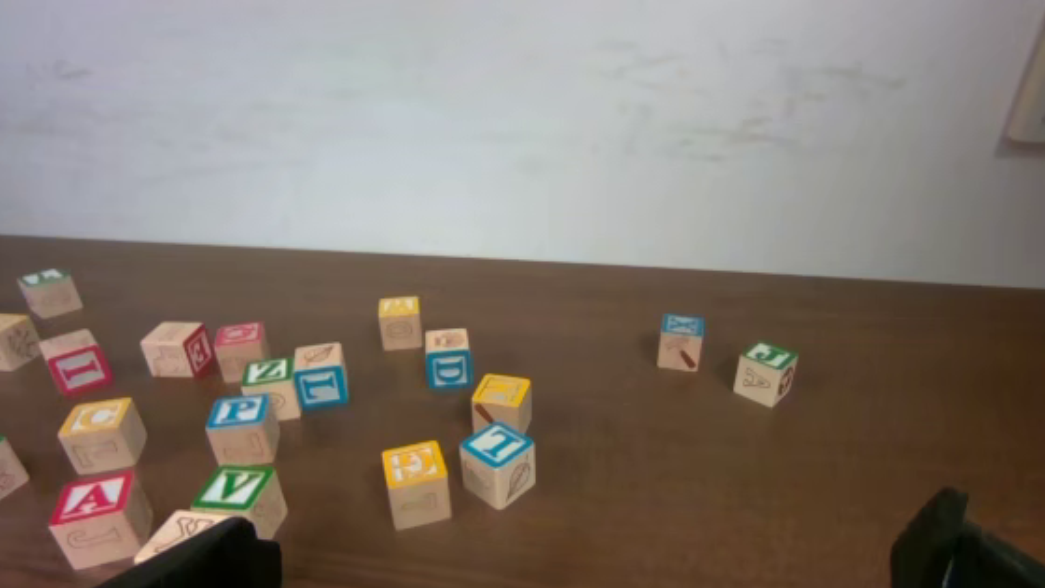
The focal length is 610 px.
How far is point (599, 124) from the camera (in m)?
0.566
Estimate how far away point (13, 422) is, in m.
0.394
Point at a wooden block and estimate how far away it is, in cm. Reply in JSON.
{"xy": [411, 463], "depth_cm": 32.2}
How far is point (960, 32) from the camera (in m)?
0.498
